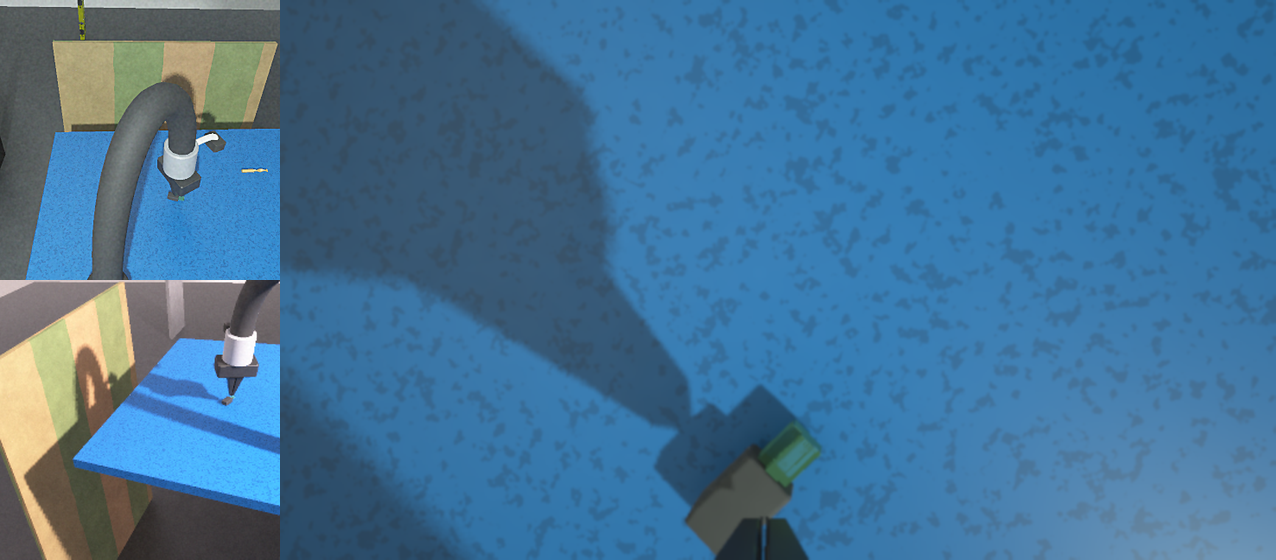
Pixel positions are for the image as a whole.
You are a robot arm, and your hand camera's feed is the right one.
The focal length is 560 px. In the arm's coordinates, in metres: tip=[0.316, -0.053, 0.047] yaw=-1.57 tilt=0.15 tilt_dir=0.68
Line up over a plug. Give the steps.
Plug: pixel (752, 486)
Where the gripper would land: (770, 516)
Error right in the picture ≈ -0.006 m
Error up in the picture ≈ 0.008 m
Picture right, in the arm's axes = (cos(yaw), sin(yaw)) = (cos(-1.57), sin(-1.57)) = (0.001, -1.000)
Picture up, in the arm's axes = (-sin(yaw), cos(yaw)) = (1.000, 0.001)
Move = error right × picture right + error up × picture up = -0.006 × (0.001, -1.000) + 0.008 × (1.000, 0.001) = (0.008, 0.006) m
Goal = tip + move = (0.316, -0.053) + (0.008, 0.006) = (0.324, -0.047) m
Distance to move = √(0.008² + 0.006²) = 0.010 m
Lined up before moving (within 0.02 m)? 0.010 < 0.02, so yes
